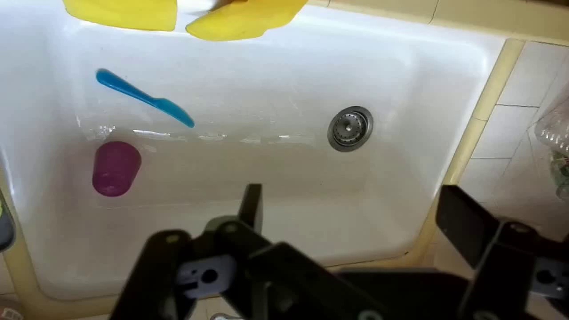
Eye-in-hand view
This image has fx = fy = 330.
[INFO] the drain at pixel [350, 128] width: 0.112 metres
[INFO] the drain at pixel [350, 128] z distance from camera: 0.737 metres
